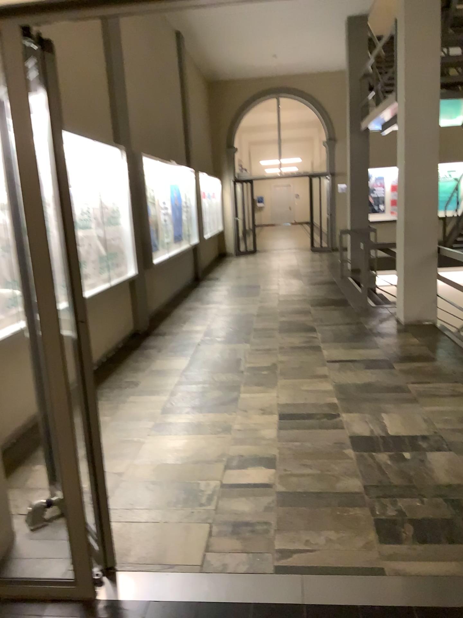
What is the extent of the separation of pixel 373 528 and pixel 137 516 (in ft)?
3.64

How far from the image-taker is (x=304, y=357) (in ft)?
15.6

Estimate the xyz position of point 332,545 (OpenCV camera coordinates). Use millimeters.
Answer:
(440, 1045, 2205)

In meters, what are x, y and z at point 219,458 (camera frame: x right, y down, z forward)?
(-0.07, 0.93, 3.04)

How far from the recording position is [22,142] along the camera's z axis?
1.73m

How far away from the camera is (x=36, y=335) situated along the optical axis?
182 cm

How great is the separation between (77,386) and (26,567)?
33.9 inches

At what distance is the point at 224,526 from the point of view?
2.40m

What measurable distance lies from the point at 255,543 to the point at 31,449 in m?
1.05

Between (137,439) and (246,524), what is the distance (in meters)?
1.17

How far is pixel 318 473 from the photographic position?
2.80 metres

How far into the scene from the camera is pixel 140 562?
2.17 m

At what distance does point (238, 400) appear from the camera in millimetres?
3896

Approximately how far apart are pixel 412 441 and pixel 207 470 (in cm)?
125

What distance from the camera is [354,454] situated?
2.99 metres

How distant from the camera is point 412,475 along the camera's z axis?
2717 millimetres

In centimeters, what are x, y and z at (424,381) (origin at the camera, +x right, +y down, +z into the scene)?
(153, 62, 404)
